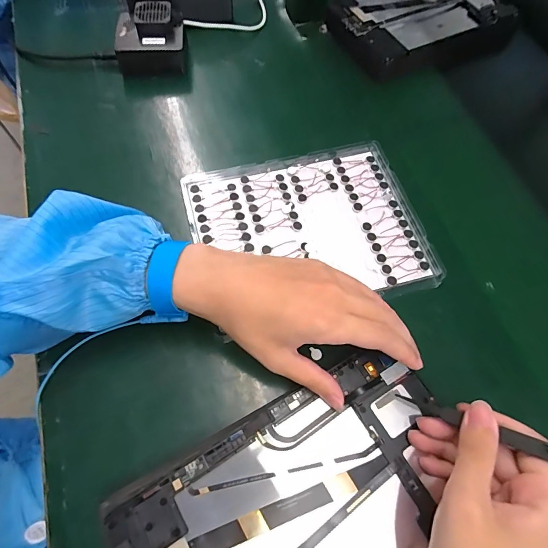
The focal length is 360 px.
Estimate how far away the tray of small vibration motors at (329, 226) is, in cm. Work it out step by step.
Opposite edges: (192, 239), (408, 201)
Real size ≈ 21.0 cm
Size in the image = √((408 - 192)² + (239 - 201)²) = 219 px
Distance = focal length · real size / size in the image = 360 · 21.0 / 219 = 34.5 cm
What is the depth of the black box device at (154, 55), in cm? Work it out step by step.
Opposite edges: (114, 45), (185, 45)
Real size ≈ 8.3 cm
Size in the image = 185 - 114 = 71 px
Distance = focal length · real size / size in the image = 360 · 8.3 / 71 = 42.1 cm
